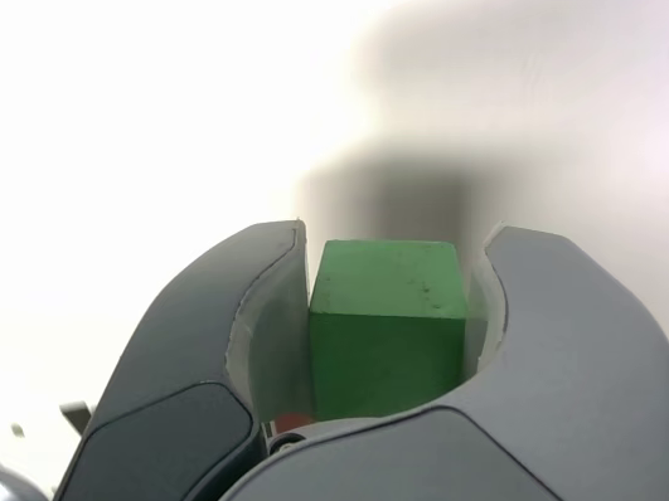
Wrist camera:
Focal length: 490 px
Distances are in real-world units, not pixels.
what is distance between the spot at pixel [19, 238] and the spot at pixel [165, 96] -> 112 mm
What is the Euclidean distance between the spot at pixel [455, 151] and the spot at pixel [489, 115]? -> 19 mm
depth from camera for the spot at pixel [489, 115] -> 207 mm
